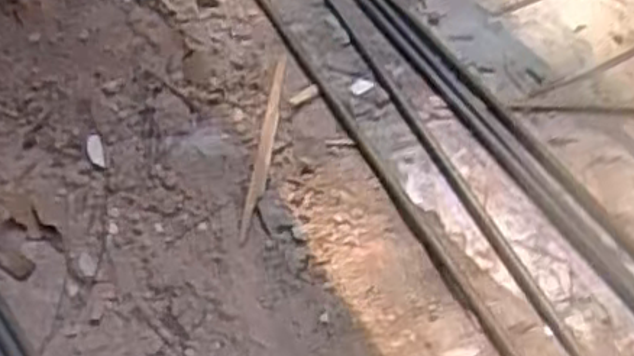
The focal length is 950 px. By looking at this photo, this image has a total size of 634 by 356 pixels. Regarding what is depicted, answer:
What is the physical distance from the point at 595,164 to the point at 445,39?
0.531 feet

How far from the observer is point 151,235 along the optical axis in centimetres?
68.9

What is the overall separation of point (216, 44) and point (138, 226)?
0.162 metres

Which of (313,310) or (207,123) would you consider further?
(207,123)

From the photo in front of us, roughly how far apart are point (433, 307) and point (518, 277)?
65mm

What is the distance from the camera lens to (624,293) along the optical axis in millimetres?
659

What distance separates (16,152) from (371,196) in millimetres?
281

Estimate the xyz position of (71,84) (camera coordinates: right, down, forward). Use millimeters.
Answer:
(-199, -76, 762)

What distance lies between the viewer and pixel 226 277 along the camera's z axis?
0.668m

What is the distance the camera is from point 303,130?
0.720m

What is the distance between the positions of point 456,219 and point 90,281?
26.4 centimetres

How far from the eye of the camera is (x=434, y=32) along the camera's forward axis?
803 mm

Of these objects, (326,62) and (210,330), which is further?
(326,62)

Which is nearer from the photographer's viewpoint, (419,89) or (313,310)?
(313,310)

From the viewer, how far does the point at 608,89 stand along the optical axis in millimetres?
793

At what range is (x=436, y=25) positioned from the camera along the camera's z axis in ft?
2.657

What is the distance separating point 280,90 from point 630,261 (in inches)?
11.14

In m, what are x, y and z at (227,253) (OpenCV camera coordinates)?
(-0.063, 0.054, 0.673)

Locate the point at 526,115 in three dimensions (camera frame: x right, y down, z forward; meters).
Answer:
(0.165, -0.050, 0.762)

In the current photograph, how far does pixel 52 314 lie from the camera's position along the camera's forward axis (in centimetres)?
65.7

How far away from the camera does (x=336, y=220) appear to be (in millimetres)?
681
